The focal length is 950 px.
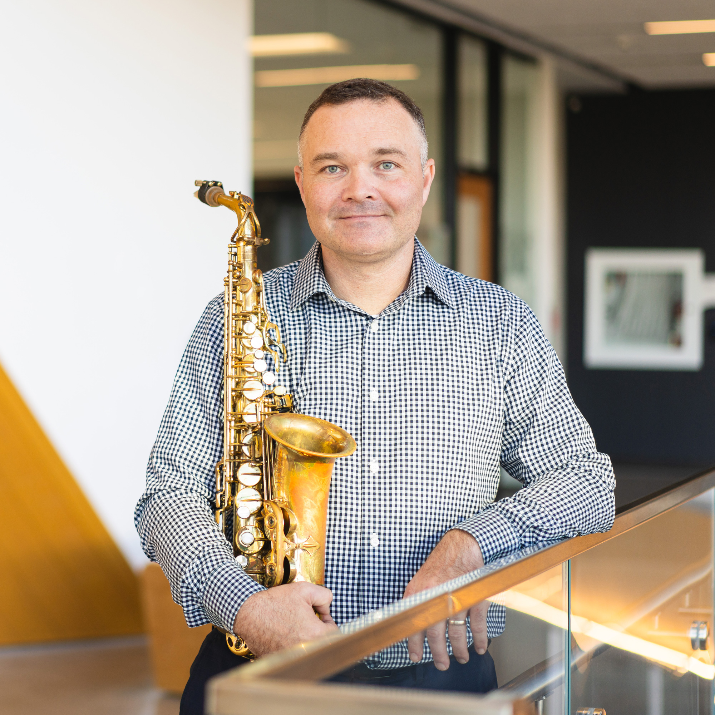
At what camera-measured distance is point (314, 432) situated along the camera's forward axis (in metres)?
1.62

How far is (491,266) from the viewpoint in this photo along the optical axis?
7.09 m

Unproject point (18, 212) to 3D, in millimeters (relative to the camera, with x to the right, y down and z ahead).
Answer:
(-1284, -550, 3582)

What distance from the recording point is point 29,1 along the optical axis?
11.7ft

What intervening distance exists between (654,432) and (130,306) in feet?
17.9

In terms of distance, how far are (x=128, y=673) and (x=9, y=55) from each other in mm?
2421

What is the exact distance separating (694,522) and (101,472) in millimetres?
2579

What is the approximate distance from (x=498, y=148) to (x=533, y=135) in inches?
23.7

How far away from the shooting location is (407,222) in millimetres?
1652

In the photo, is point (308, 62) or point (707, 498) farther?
point (308, 62)

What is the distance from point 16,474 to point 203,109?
1.79 m

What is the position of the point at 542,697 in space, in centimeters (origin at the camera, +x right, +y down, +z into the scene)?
(25, 46, 128)

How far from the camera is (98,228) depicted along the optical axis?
3859 mm

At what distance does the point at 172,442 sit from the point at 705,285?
23.2 feet

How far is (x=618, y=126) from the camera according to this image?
814cm

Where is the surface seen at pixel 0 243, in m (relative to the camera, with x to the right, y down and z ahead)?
(-1.33, -0.42, 3.53)

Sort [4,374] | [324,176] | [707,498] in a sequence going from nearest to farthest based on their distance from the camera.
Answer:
1. [324,176]
2. [707,498]
3. [4,374]

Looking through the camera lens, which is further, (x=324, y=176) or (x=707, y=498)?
(x=707, y=498)

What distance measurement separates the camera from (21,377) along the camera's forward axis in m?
3.62

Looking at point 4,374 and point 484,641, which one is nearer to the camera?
point 484,641

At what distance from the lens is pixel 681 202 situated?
7.98 m

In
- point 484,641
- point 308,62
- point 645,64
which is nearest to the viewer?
point 484,641

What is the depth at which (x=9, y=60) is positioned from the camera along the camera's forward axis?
352 cm
